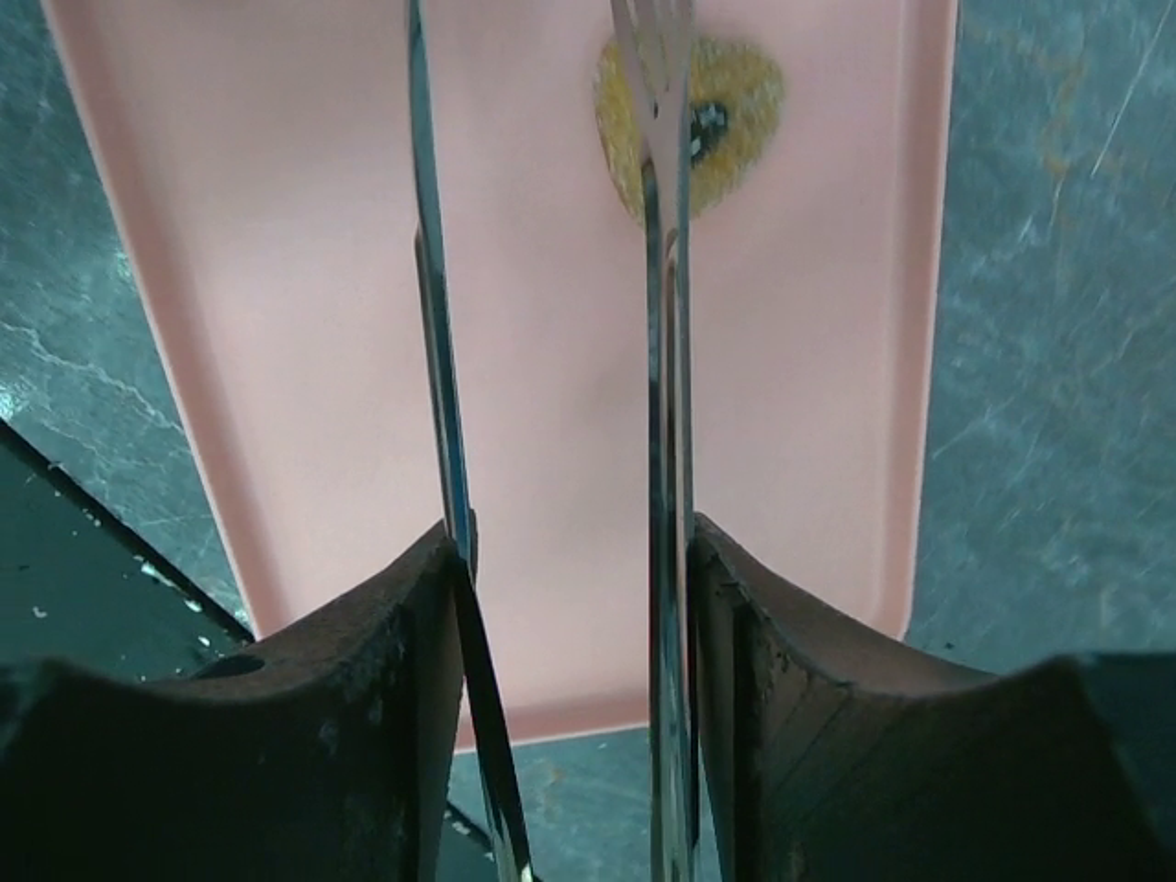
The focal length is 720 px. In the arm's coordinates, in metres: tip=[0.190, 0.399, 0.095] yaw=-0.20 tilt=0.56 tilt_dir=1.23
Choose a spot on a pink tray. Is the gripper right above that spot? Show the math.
Pink tray: at (247, 120)
Going straight down, the gripper lands at: (553, 415)
Offset right in the image ≈ -0.079 m
Offset up in the image ≈ 0.085 m
Image right, in the arm's axes = (cos(yaw), sin(yaw)) = (cos(-0.20), sin(-0.20)) = (0.980, -0.199)
Image up, in the arm's axes = (-sin(yaw), cos(yaw)) = (0.199, 0.980)
Move = offset right × image right + offset up × image up = -0.079 × (0.980, -0.199) + 0.085 × (0.199, 0.980) = (-0.061, 0.099) m
New position = tip + move = (0.190, 0.399) + (-0.061, 0.099) = (0.129, 0.498) m
Length of the move = √((-0.061)² + 0.099²) = 0.116 m
Lined up (within 0.02 m)? 0.116 ≥ 0.02, so no
